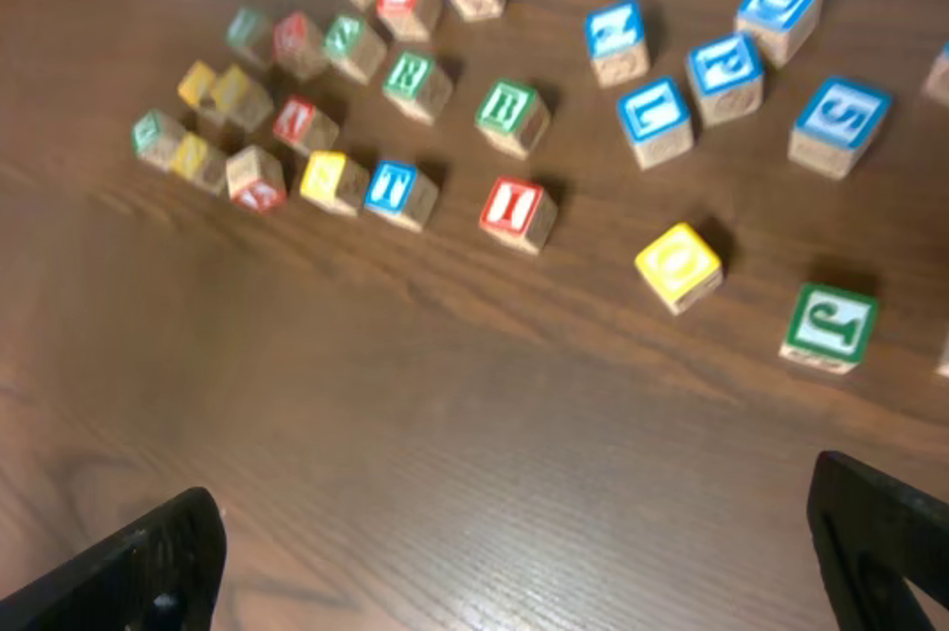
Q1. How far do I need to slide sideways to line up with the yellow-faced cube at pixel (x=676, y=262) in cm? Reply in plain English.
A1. 8.6 centimeters right, approximately.

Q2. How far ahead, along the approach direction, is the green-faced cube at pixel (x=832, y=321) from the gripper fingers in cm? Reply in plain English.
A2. Around 15.2 centimeters to go.

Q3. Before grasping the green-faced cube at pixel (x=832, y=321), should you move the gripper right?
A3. yes

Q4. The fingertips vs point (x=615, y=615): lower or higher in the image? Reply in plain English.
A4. In the image, the fingertips appear higher than point (x=615, y=615).

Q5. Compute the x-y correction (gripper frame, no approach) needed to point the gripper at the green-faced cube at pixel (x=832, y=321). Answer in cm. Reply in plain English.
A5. You'd move 14.4 centimeters right and 3.7 centimeters down.

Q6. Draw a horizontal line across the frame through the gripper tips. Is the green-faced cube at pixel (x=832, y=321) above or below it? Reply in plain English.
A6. In the frame, the green-faced cube at pixel (x=832, y=321) is above the gripper tips.

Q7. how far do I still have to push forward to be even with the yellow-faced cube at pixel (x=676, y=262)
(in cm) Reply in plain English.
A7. 19.2 centimeters ahead.

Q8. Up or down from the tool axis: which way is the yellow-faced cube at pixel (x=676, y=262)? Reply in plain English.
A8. Move down.

